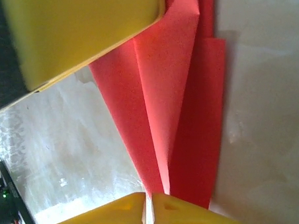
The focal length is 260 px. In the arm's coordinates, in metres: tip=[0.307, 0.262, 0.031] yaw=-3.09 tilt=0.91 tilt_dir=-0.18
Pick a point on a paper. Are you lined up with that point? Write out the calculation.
Paper: pixel (182, 98)
Where the gripper would land if it went straight down: (174, 192)
Error right in the image: about 0.002 m
Error up in the image: about 0.038 m
Image right, in the arm's axes = (cos(yaw), sin(yaw)) = (cos(-3.09), sin(-3.09)) = (-0.999, -0.052)
Image up, in the arm's axes = (-sin(yaw), cos(yaw)) = (0.052, -0.999)
Move = error right * image right + error up * image up = 0.002 * (-0.999, -0.052) + 0.038 * (0.052, -0.999) = (0.000, -0.038) m
New position = tip + move = (0.307, 0.262) + (0.000, -0.038) = (0.307, 0.224) m
Distance to move = sqrt(0.000^2 + (-0.038)^2) = 0.038 m
Lined up (within 0.02 m)? 0.038 >= 0.02, so no
